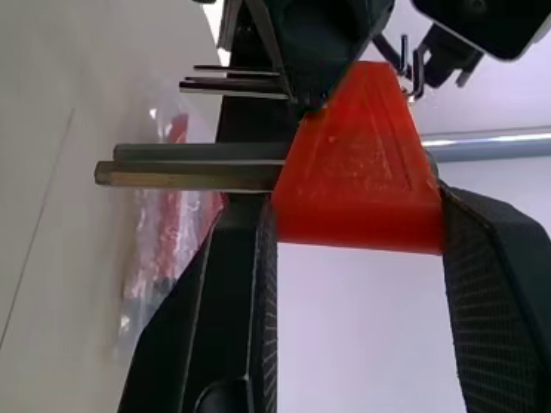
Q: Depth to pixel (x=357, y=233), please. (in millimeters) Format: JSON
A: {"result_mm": 94}
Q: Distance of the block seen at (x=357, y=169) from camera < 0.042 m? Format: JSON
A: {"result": false}
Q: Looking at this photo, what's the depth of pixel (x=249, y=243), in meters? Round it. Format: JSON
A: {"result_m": 0.08}
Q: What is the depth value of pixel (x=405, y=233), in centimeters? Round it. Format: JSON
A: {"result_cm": 9}
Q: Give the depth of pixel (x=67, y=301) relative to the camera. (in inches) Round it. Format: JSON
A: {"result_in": 15}
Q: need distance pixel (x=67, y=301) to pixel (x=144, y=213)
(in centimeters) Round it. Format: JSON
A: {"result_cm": 10}
